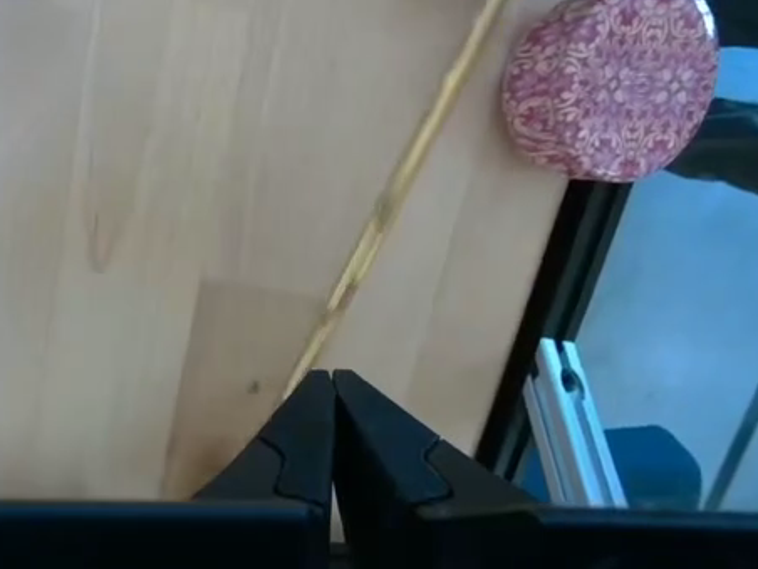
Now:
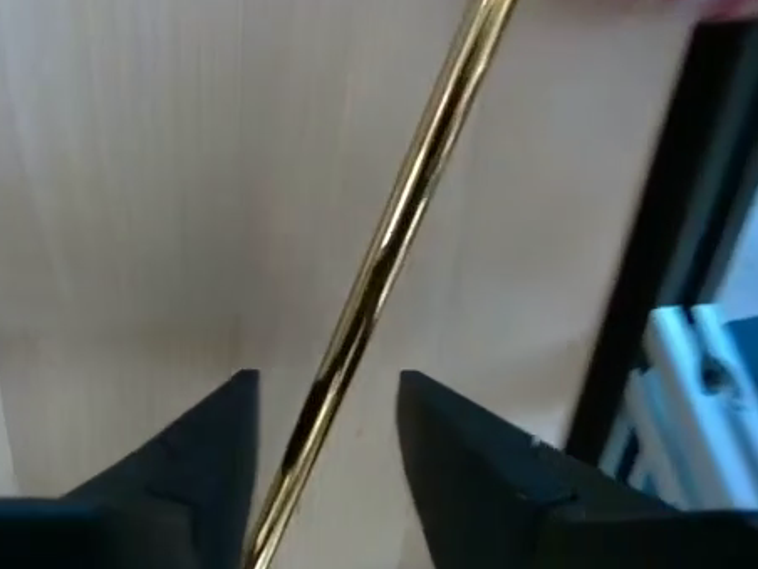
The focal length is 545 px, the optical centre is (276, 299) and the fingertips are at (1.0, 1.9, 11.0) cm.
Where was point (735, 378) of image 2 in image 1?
[582, 383]
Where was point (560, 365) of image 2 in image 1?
[487, 365]
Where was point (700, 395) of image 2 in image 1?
[562, 390]
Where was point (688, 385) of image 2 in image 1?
[556, 383]
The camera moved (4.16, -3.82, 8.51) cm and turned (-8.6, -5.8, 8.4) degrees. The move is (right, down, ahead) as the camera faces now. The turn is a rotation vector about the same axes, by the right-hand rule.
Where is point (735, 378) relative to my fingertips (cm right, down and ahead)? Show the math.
In image 1: (582, 383)
Lens distortion: small
Without the rotation = (582, 383) rotated by (8.6, 5.8, -8.4) degrees = (661, 251)
Parallax in y = 251 − 378 = -127 px
Pixels from centre = 251 − 299 = -48 px
Depth = (focal length × move down − pixels from centre × move ahead) ÷ parallax = (545 × (-3.82) − (-48) × 8.51) ÷ (-127) = (-2081.9 − (-408.48)) ÷ (-127) = -1673.42 ÷ (-127) = 13.2 cm
Right of the camera ≈ 11.3 cm
Down from the camera ≈ 1.9 cm
Offset = (right, down, depth) − fingertips = (11.3, 1.9, 13.2) − (1.0, 1.9, 11.0) = (10.3, 0.0, 2.2) cm
Is that point where the fingertips would close? no
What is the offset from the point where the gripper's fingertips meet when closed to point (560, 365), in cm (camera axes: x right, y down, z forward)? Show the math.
In image 1: (487, 365)
Lens distortion: small
Without the rotation = (487, 365) rotated by (8.6, 5.8, -8.4) degrees = (554, 247)
Parallax in y = 247 − 365 = -118 px
Pixels from centre = 247 − 299 = -52 px
Depth = (focal length × move down − pixels from centre × move ahead) ÷ parallax = (545 × (-3.82) − (-52) × 8.51) ÷ (-118) = (-2081.9 − (-442.52)) ÷ (-118) = -1639.38 ÷ (-118) = 13.9 cm
Right of the camera = (x − centre x) × depth ÷ focal length = (560 − 276) × 13.9 ÷ 545 = 7.2 cm
Down from the camera = (y − centre y) × depth ÷ focal length = (365 − 299) × 13.9 ÷ 545 = 1.7 cm
Offset = (right, down, depth) − fingertips = (7.2, 1.7, 13.9) − (1.0, 1.9, 11.0) = (6.2, -0.2, 2.9) cm
Is that point where the fingertips would close? no
